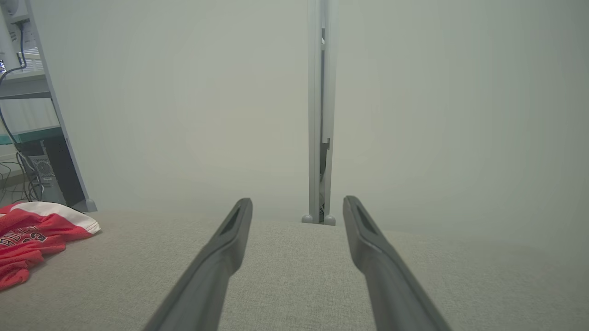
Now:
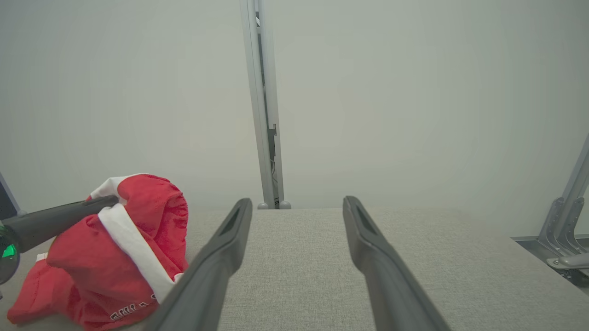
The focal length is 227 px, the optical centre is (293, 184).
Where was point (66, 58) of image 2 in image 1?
[144, 67]
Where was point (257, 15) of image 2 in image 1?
[324, 32]
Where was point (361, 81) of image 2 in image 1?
[426, 99]
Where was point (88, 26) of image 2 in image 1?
[166, 39]
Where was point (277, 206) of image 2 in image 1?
[321, 221]
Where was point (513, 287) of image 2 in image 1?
out of view
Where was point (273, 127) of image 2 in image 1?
[327, 141]
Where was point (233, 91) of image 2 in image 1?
[292, 104]
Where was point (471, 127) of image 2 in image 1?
[548, 156]
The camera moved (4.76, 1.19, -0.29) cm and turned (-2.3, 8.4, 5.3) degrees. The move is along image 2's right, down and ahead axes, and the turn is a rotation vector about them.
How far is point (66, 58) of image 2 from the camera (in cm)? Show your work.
Match in image 1: (144, 67)
Lens distortion: too large to triangulate
Depth by eye ≈ 61.4 cm
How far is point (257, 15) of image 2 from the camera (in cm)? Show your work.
Match in image 1: (324, 32)
Lens distortion: small
Without the rotation = (324, 32) rotated by (2.3, -8.4, -5.3) degrees = (276, 18)
Parallax in x = 276 - 257 = 19 px
Pixels from centre = 276 - 293 = -17 px
Depth = (focal length · move right - pixels from centre · move ahead) / parallax = (227 · 4.76 - (-17) · (-0.29)) / 19 = (1080.52 - 4.93) / 19 = 1075.59 / 19 = 56.6 cm
